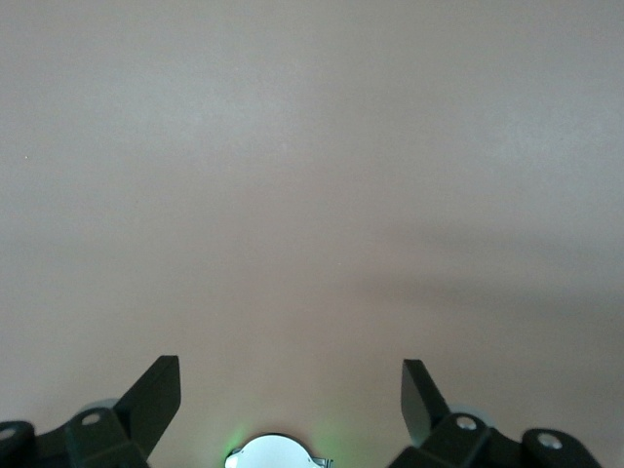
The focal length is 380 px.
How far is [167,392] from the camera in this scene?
13.9 cm

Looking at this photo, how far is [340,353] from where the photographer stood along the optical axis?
2.166 ft

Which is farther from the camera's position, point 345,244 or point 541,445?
point 345,244

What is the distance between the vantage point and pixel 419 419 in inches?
4.94

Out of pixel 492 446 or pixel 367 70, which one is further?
pixel 367 70

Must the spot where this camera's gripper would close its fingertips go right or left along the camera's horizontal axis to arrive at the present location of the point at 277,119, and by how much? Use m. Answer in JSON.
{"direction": "left", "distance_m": 0.049}

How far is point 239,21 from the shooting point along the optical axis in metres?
0.565

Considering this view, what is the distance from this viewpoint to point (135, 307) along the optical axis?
26.09 inches

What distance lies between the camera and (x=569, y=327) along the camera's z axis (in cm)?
63.1

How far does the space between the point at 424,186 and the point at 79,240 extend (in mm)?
586

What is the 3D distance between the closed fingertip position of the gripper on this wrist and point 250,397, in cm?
57.9

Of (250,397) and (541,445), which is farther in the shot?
(250,397)

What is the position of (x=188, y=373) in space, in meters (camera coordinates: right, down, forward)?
(-0.229, 0.246, 0.683)

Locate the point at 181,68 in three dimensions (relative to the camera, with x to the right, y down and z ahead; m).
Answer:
(-0.207, -0.263, 0.583)

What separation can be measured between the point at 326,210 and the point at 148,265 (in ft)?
1.047

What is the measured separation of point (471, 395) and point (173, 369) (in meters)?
0.656

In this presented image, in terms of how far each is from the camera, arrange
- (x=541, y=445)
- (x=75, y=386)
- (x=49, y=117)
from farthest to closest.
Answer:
(x=75, y=386)
(x=49, y=117)
(x=541, y=445)

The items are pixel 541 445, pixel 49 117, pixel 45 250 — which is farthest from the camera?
pixel 45 250

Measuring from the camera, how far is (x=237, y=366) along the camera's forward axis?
675 millimetres

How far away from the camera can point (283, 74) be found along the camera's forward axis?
22.72 inches

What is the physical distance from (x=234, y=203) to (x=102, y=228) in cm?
23.3

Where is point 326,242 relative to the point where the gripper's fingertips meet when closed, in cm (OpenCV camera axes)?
(2.9, -5.6, 45.9)

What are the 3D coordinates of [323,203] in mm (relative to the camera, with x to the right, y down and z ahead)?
(13, -56, 612)

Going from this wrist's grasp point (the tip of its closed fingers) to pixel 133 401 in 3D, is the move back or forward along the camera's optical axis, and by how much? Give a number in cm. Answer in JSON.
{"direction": "back", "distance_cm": 4.8}

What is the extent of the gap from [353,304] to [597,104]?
483 mm

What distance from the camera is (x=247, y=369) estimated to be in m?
0.675

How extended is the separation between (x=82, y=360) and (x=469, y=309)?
69.7cm
